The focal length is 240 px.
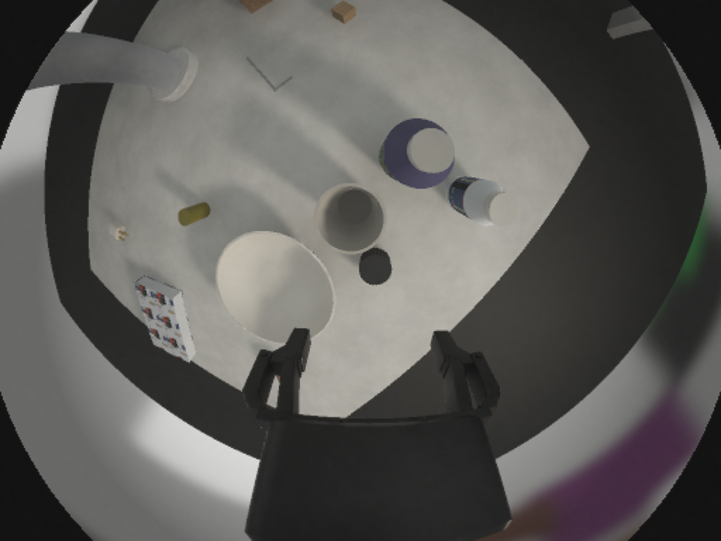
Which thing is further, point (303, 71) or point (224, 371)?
point (224, 371)

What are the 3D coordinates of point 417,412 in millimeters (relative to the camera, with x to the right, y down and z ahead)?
(553, 1372, 1965)

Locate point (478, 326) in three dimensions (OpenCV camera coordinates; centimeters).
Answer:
(82.8, 39.2, 149.4)

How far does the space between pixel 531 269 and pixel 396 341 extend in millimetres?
1432

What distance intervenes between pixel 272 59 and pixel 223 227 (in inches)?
9.49

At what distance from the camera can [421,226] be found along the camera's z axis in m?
0.29

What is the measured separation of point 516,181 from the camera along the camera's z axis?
252 millimetres

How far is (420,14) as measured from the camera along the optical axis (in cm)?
16.3

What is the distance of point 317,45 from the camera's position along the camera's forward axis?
191 mm

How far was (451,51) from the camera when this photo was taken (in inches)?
7.33

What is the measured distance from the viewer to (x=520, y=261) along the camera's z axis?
1.27 m

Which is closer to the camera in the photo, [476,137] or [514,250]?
[476,137]

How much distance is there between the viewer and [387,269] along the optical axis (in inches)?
11.23

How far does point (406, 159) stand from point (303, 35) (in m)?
0.24

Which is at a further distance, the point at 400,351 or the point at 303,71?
the point at 400,351

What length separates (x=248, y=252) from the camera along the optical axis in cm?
29.8

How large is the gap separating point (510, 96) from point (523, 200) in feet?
0.48
